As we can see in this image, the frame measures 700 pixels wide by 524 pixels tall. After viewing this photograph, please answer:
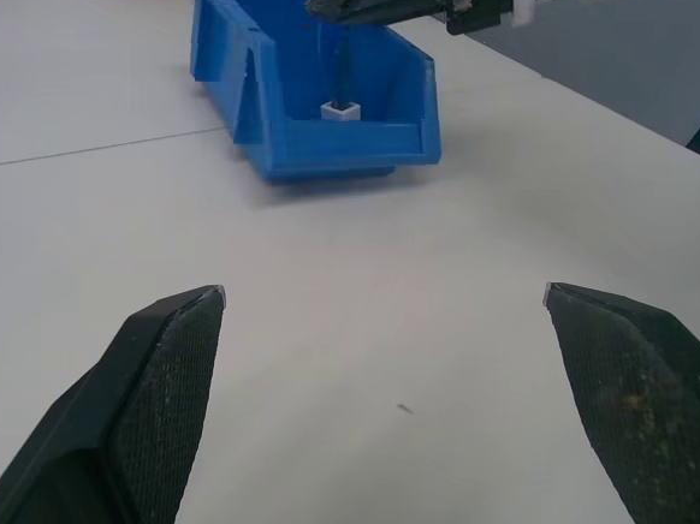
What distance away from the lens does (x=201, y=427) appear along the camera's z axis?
0.287 feet

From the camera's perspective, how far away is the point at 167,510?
7.0 cm

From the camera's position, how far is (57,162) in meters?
0.271

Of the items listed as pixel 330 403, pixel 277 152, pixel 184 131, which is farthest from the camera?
pixel 184 131

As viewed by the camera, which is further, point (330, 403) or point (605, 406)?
point (330, 403)

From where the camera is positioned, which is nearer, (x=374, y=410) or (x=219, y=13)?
(x=374, y=410)

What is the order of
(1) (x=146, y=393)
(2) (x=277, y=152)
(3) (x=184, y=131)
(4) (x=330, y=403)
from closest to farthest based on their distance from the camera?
(1) (x=146, y=393), (4) (x=330, y=403), (2) (x=277, y=152), (3) (x=184, y=131)

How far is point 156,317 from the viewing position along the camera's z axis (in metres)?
0.078

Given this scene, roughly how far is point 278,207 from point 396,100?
4.33 inches

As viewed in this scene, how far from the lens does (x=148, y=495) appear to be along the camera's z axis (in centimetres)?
6.4

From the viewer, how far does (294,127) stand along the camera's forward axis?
262mm

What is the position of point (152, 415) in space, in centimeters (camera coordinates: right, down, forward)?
(-2.8, 2.2, 6.6)

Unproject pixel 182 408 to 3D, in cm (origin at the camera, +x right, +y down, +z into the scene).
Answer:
(-2.7, 2.4, 7.7)

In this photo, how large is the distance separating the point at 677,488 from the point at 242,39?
0.265 metres

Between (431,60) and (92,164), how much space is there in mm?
213

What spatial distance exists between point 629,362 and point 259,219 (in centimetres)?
22.9

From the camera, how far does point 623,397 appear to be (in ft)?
0.244

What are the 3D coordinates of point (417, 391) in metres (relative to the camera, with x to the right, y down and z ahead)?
(0.029, 0.056, 0.205)

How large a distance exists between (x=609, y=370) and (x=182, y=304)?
2.92 inches

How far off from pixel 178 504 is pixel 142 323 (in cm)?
2.9

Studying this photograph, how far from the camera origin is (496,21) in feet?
0.824

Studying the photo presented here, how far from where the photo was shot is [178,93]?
36.6cm
